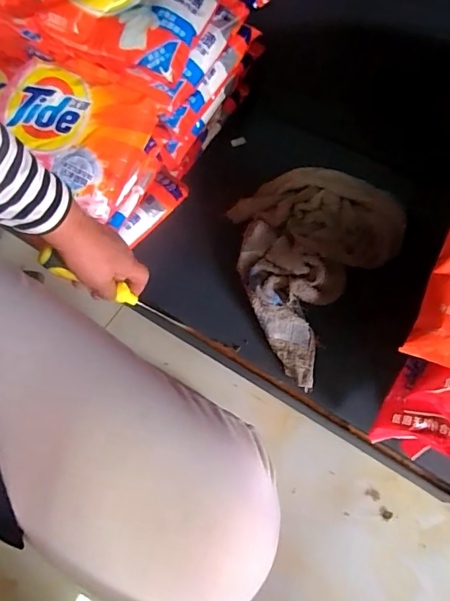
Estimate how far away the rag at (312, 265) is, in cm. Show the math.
Endpoints: (394, 197), (284, 372)
Physical span ~ 25.5 cm
Span in the image = sqrt((394 - 284)**2 + (372 - 197)**2) = 207 px
Focal length ~ 450 px
Distance = focal length * physical span / span in the image = 450 * 25.5 / 207 = 55.4 cm
